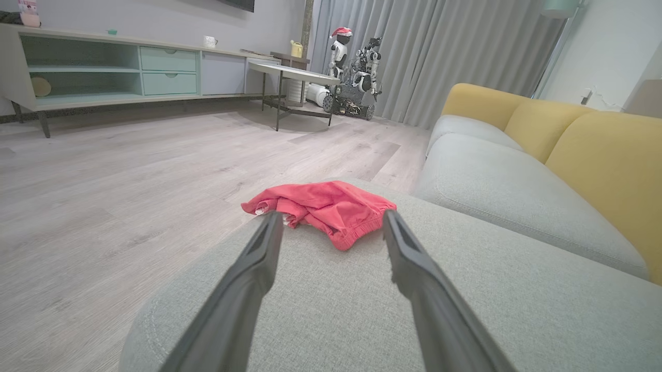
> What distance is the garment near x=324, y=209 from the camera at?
Its depth is about 34 centimetres.
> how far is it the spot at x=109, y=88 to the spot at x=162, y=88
My estimate is 30 centimetres.
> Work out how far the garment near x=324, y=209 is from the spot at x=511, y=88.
roughly 382 centimetres
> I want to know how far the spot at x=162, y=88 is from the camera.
The depth is 168 centimetres.
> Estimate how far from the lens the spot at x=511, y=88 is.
It's roughly 309 centimetres from the lens.
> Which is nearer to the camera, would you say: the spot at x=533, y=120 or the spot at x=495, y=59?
The spot at x=533, y=120 is closer to the camera.
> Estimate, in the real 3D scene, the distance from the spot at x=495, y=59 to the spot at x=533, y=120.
Somewhere around 182 centimetres.
